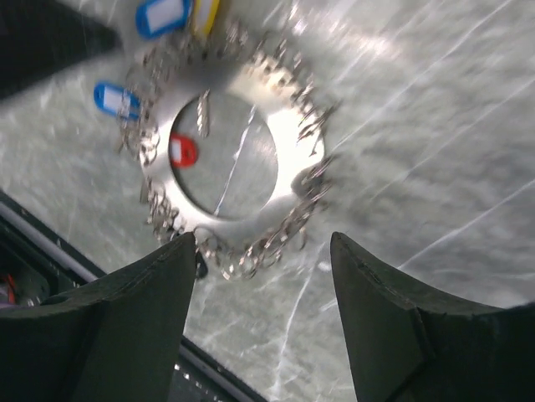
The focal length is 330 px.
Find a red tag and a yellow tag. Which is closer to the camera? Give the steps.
Red tag: pixel (182, 146), depth: about 23.3 cm
Yellow tag: pixel (205, 16), depth: about 20.2 cm
Compare the depths: 20.2 < 23.3
Answer: yellow tag
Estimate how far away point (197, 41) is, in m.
0.210
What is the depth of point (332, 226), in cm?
20.3
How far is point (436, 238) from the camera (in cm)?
17.9
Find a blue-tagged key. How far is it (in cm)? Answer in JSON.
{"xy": [159, 17], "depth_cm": 21.6}
